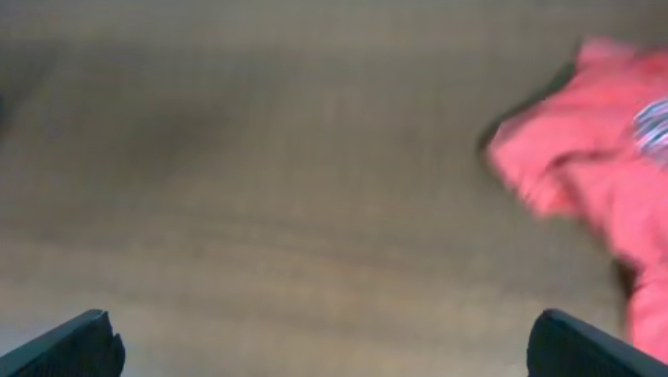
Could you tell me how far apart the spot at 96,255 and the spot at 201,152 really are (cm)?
15.7
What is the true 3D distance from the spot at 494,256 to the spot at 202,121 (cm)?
35.4
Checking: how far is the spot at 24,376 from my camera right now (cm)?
6.7
